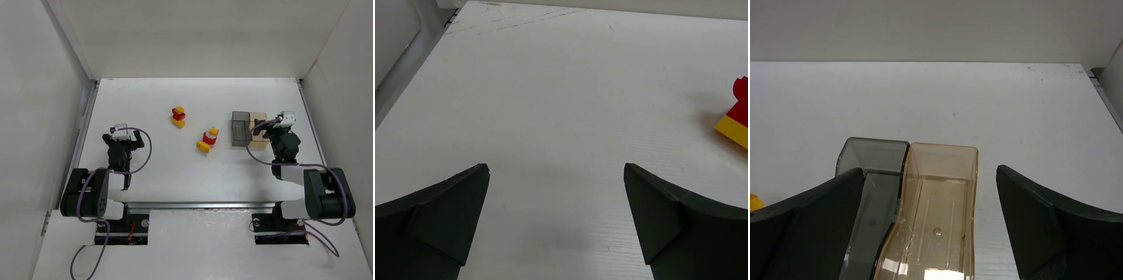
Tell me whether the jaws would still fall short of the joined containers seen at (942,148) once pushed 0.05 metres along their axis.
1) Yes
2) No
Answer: 1) Yes
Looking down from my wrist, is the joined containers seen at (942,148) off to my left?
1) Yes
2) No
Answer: 2) No
